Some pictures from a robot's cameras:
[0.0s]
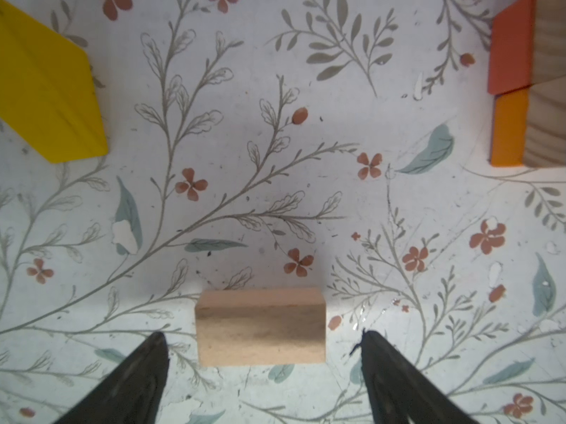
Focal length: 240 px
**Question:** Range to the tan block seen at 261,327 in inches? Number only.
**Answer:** 4.2

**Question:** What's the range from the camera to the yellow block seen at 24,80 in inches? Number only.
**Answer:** 2.9

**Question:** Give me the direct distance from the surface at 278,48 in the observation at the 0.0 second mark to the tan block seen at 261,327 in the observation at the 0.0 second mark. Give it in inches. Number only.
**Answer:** 4.5

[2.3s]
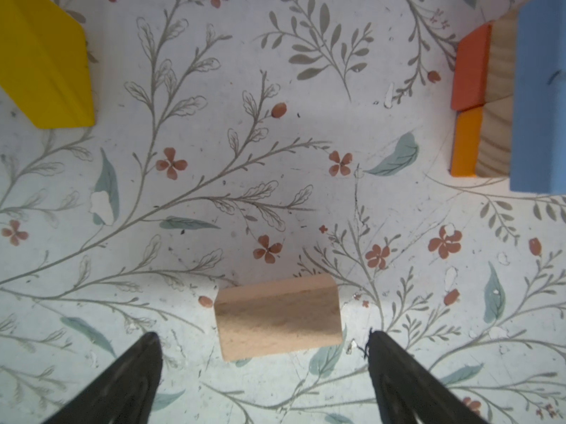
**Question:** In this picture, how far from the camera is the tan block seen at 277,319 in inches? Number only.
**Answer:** 4.2

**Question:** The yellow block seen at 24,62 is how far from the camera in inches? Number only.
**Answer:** 3.3

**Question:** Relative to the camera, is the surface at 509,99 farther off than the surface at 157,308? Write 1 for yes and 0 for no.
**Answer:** 0

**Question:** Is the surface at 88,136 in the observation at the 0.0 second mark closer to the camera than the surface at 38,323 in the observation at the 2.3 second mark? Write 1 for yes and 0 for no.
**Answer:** 1

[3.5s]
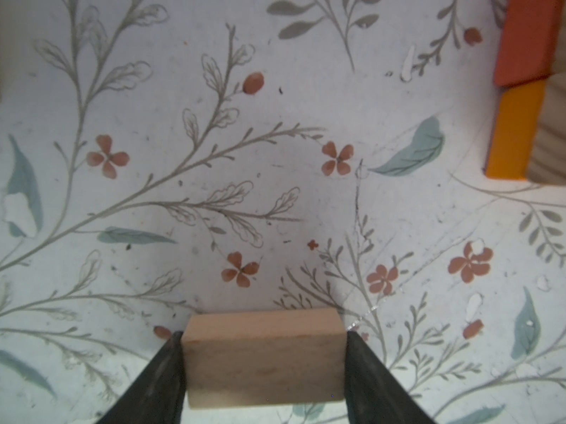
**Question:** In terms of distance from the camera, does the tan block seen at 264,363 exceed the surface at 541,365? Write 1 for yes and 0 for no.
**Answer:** 0

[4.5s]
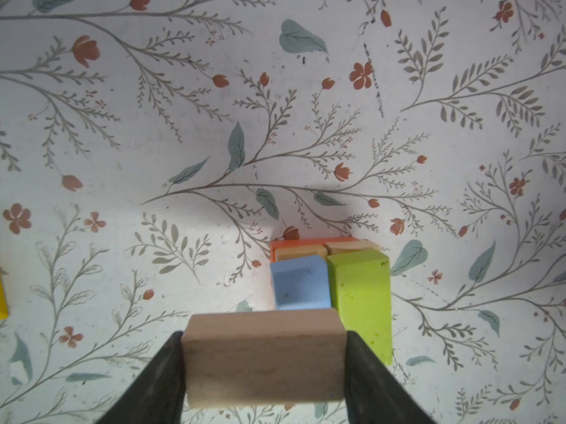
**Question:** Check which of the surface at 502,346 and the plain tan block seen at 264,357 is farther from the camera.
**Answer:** surface at 502,346

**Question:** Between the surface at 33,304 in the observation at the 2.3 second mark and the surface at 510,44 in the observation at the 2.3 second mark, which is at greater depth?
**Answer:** surface at 33,304 in the observation at the 2.3 second mark

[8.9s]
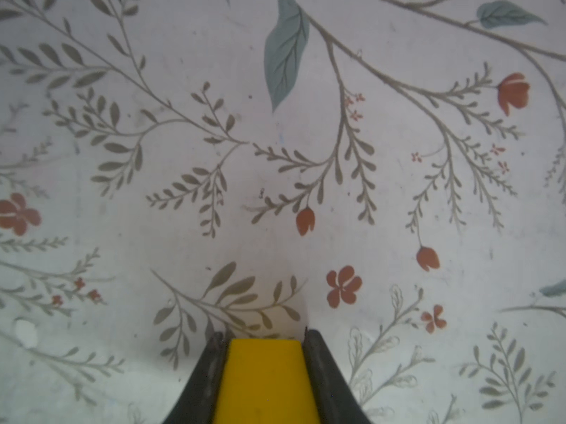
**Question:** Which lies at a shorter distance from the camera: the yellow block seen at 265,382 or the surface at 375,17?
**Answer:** yellow block seen at 265,382

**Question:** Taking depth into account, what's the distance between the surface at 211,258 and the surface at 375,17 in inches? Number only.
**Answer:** 4.3

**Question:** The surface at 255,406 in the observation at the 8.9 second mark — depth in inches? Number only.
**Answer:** 2.6

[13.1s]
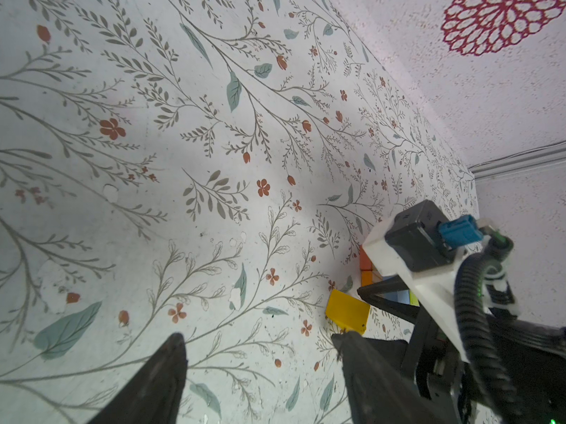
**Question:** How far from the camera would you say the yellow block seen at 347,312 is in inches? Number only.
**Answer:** 10.0

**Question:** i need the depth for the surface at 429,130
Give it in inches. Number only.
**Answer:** 22.2

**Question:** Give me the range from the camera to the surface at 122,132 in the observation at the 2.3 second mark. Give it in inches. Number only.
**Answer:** 4.3

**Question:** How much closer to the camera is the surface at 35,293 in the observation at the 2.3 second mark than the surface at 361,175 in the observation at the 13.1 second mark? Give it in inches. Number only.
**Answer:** 9.1

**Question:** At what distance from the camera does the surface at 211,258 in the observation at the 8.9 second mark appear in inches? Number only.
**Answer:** 3.7

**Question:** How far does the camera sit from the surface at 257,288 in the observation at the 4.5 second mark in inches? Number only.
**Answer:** 6.6

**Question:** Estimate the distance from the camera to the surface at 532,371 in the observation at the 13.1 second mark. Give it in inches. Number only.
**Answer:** 5.8

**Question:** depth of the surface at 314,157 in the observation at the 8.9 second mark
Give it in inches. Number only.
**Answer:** 3.8

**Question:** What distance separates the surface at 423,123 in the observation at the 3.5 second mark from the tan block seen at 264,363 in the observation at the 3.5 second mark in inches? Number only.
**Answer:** 3.9

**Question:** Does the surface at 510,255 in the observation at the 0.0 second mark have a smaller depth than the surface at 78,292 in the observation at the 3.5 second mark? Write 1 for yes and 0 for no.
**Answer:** 0

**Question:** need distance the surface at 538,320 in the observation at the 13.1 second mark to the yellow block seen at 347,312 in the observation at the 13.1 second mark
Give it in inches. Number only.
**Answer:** 26.0

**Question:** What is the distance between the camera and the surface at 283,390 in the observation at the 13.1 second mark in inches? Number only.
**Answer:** 8.3

